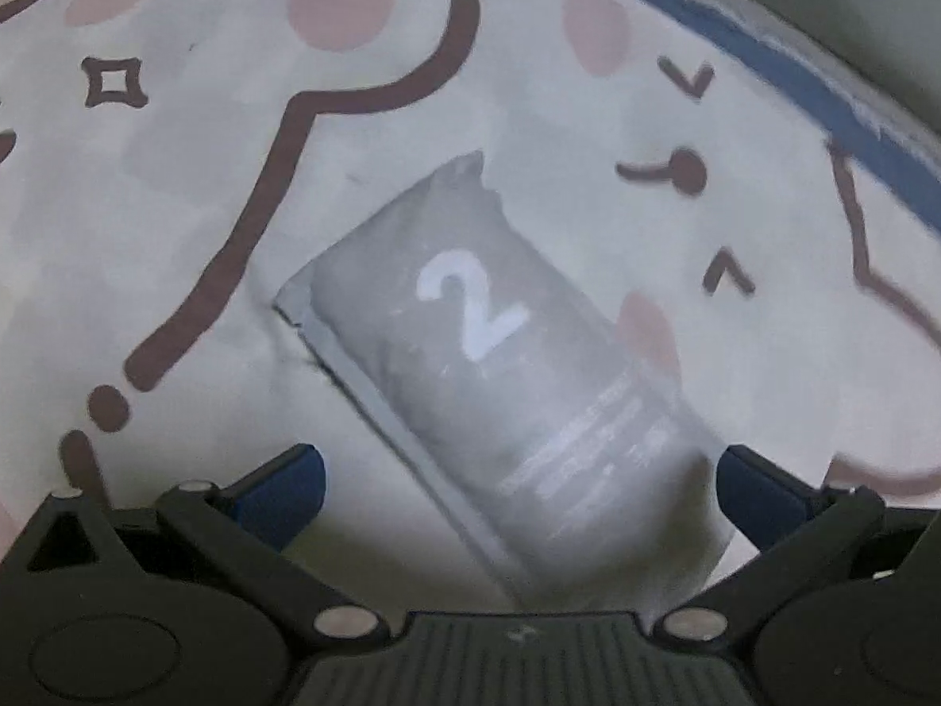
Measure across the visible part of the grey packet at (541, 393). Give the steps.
Physical size ≈ 6.6 cm
Opposite edges: (425, 489), (618, 331)
Apparent size = √((618 - 425)² + (489 - 331)²) = 249 px
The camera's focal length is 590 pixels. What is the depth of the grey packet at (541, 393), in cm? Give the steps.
Distance = focal length · physical size / apparent size = 590 · 6.6 / 249 = 15.6 cm
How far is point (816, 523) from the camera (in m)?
0.081
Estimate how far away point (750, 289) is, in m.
0.217
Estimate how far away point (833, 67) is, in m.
0.346
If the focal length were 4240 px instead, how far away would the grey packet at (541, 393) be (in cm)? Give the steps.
Distance = focal length · physical size / apparent size = 4240 · 6.6 / 249 = 112.4 cm
